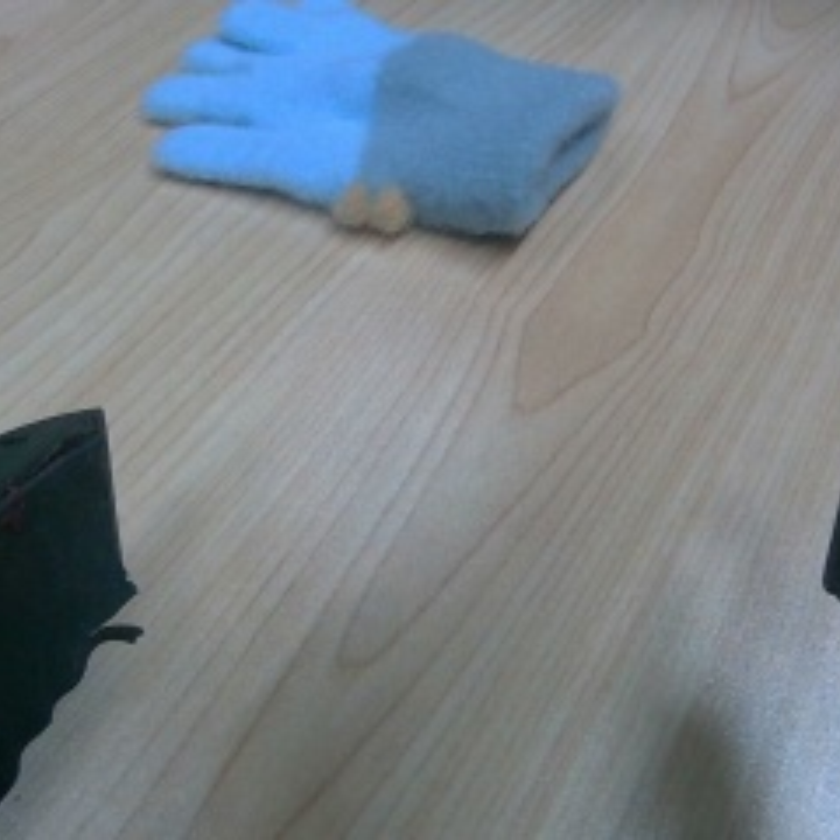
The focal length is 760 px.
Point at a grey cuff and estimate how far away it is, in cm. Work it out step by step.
Position in the image: (488, 117)
Edges: (376, 114), (579, 168)
Size in pixels = √((579 - 376)² + (168 - 114)²) = 210 px
Real size ≈ 5.2 cm
Distance = focal length × real size / size in pixels = 760 × 5.2 / 210 = 18.8 cm
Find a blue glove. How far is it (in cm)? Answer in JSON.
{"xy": [344, 113], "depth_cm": 19.5}
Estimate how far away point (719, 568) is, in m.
0.126
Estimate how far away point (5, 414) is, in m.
0.154
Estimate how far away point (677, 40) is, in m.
0.233
